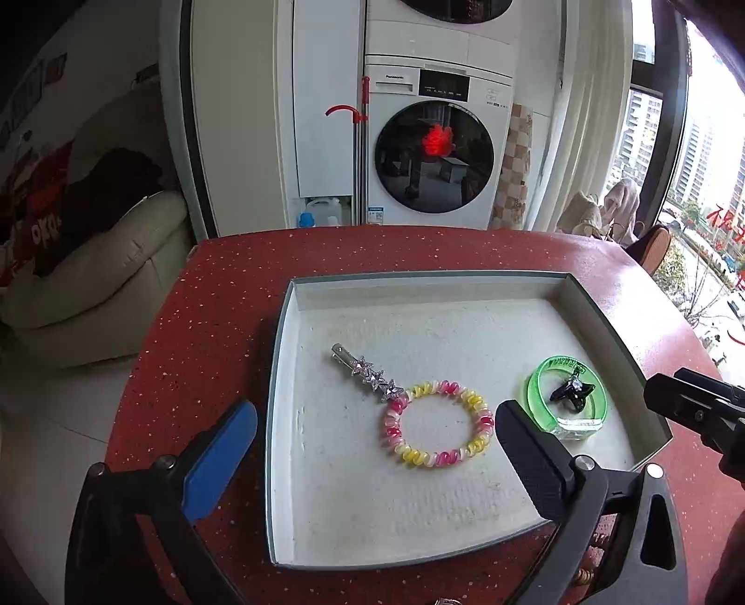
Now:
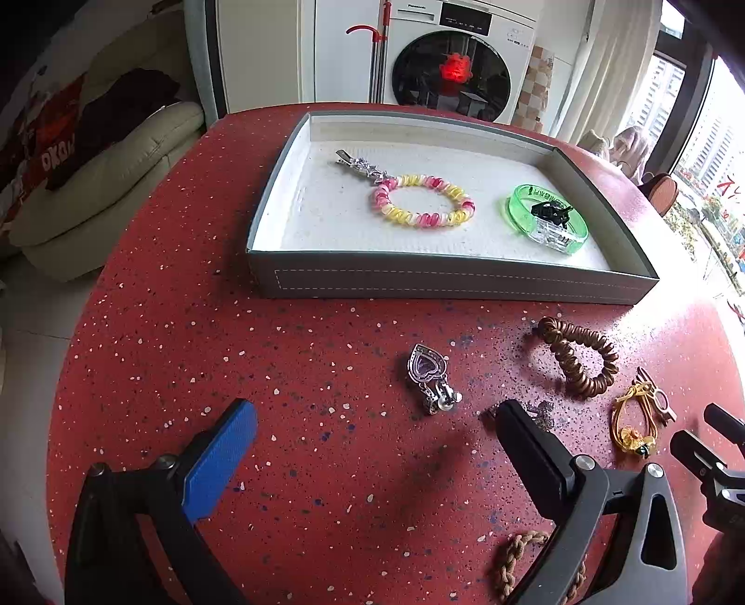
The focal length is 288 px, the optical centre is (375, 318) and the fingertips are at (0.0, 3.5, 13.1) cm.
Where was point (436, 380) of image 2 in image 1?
out of view
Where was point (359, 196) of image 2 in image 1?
[367, 422]
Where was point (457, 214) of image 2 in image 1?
[475, 443]
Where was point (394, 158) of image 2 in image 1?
[398, 344]
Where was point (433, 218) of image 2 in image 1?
[452, 457]
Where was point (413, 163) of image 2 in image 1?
[420, 349]
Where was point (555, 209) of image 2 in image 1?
[576, 390]
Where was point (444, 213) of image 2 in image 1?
[463, 446]
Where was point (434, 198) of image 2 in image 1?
[449, 412]
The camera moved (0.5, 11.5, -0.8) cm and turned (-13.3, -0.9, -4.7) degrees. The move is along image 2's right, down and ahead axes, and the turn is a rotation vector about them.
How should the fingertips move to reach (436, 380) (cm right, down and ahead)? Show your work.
In image 1: out of view, so can't triangulate
Depth by eye ≈ 12.6 cm
Right of the camera = (x - centre x) · depth / focal length = (436 - 375) · 12.6 / 288 = 2.7 cm
Down from the camera = (y - centre y) · depth / focal length = (380 - 318) · 12.6 / 288 = 2.7 cm
Offset = (right, down, depth) - fingertips = (2.7, 2.7, 12.6) - (0.0, 3.5, 13.1) = (2.7, -0.8, -0.5) cm
Would the fingertips close on that exact spot? maybe
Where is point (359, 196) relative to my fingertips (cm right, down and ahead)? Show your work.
In image 1: (367, 422)
Lens distortion: too large to triangulate
Depth by eye ≈ 20.0 cm
Right of the camera ≈ -1.2 cm
Down from the camera ≈ -9.0 cm
Offset = (right, down, depth) - fingertips = (-1.2, -9.0, 20.0) - (0.0, 3.5, 13.1) = (-1.2, -12.5, 6.9) cm
Would the fingertips close on that exact spot? no
